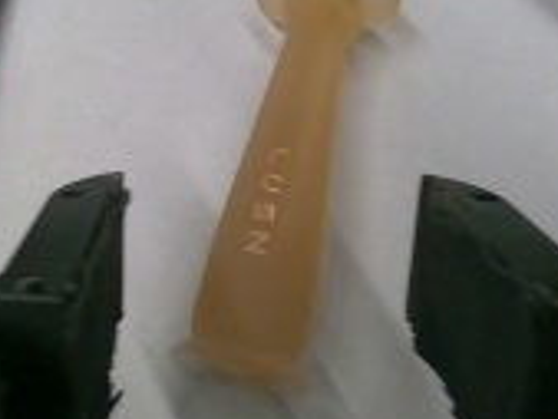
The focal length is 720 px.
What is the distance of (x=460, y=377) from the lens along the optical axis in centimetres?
8.4

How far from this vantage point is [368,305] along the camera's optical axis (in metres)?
0.122

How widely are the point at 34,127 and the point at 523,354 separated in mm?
101

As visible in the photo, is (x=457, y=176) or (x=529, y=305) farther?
(x=457, y=176)

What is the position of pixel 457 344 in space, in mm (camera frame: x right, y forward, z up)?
(20, 84, -15)

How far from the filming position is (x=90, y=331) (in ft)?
0.233

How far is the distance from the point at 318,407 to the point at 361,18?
0.234 ft

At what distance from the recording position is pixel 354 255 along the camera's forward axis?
125 millimetres

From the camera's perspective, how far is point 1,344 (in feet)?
0.213

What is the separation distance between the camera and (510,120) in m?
0.136

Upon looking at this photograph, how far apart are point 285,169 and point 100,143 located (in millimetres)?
40

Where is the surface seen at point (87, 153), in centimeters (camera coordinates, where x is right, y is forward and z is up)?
(-3.7, 13.4, 1.1)

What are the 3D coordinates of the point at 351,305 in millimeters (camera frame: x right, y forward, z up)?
(12, 122, -16)

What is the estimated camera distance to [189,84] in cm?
14.1

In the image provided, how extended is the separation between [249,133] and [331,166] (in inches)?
0.83

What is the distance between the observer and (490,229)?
3.25 inches

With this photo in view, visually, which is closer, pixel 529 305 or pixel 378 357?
pixel 529 305

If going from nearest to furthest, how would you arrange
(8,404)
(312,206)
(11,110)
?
(8,404), (312,206), (11,110)

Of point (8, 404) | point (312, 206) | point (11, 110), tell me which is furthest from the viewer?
point (11, 110)

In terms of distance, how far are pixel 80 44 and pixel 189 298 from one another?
0.060m

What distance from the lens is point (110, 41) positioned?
145 mm

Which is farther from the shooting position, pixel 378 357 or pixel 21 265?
pixel 378 357

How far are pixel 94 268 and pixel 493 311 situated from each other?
0.135ft
